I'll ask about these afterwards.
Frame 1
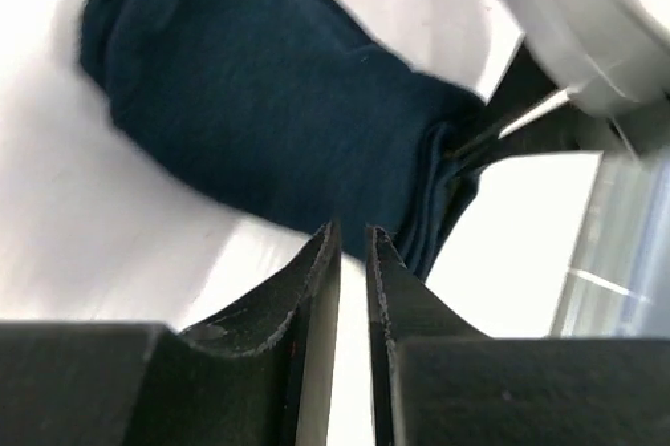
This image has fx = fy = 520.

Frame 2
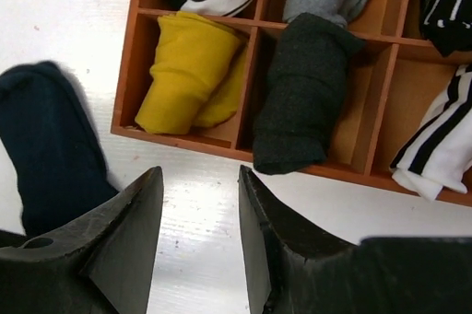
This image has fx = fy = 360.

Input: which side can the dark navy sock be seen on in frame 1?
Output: left
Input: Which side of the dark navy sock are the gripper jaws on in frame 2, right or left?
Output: right
